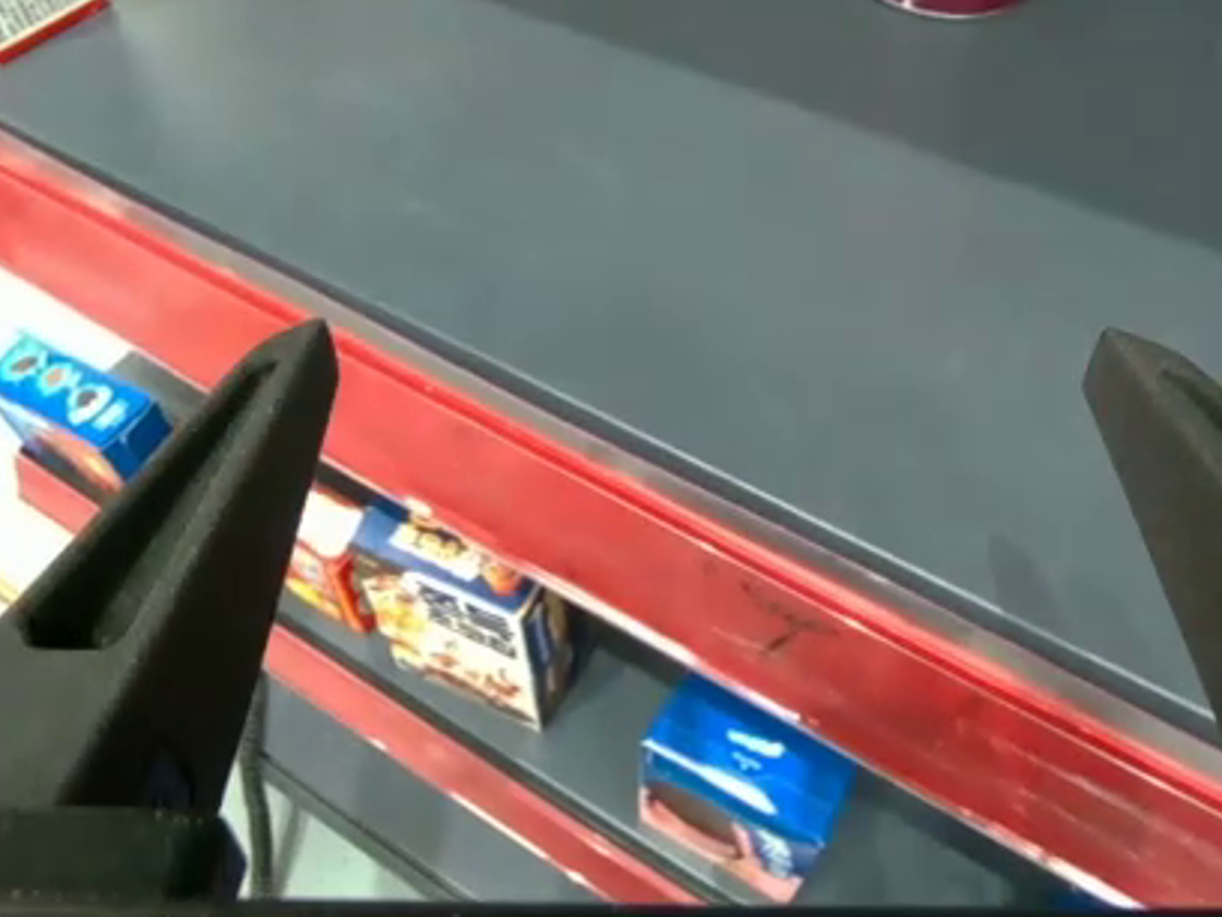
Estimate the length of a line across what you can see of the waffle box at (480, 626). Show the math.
Physical size: about 14.6 cm
Edges: (353, 563), (570, 672)
Size in the image = sqrt((570 - 353)^2 + (672 - 563)^2) = 243 px
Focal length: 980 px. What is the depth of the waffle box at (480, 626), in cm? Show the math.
Depth = focal length * physical size / size in the image = 980 * 14.6 / 243 = 58.9 cm
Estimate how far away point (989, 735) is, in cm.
24.3
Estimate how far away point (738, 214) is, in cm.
31.1
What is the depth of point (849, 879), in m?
0.556
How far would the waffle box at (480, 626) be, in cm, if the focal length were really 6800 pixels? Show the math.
Depth = focal length * physical size / size in the image = 6800 * 14.6 / 243 = 408.6 cm
